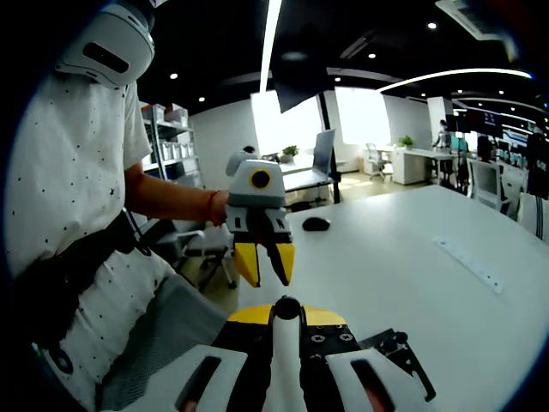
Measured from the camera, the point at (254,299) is 0.38 metres away.
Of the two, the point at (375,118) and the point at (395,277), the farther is the point at (375,118).
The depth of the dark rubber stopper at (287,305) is 0.12 metres.
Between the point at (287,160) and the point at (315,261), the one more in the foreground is the point at (315,261).
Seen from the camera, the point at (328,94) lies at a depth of 3.80 metres.
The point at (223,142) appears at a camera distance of 3.86 metres.
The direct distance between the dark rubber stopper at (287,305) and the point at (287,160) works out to 3.11 metres.
